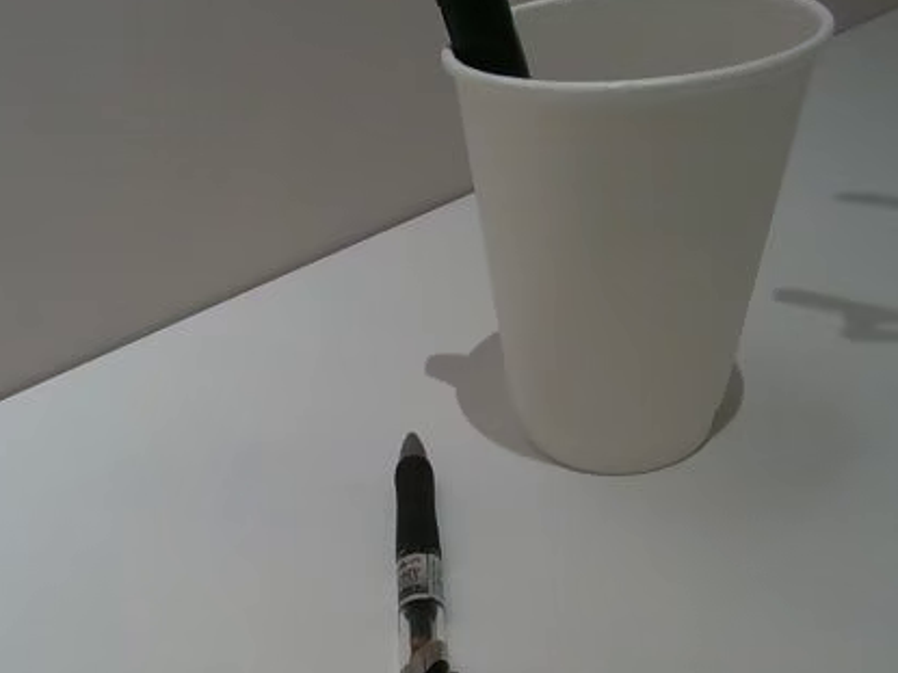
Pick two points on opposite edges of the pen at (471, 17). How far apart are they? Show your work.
True span: about 1.5 cm
Edge pixels: (447, 25), (509, 6)
Apparent span = sqrt((509 - 447)^2 + (25 - 6)^2) = 65 px
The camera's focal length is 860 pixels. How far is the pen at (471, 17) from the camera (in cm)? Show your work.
Depth = focal length * true span / apparent span = 860 * 1.5 / 65 = 19.8 cm
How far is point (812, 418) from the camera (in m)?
0.260
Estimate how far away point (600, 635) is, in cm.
20.7
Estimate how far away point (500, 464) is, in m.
0.259
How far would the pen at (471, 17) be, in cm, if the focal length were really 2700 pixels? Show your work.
Depth = focal length * true span / apparent span = 2700 * 1.5 / 65 = 62.3 cm
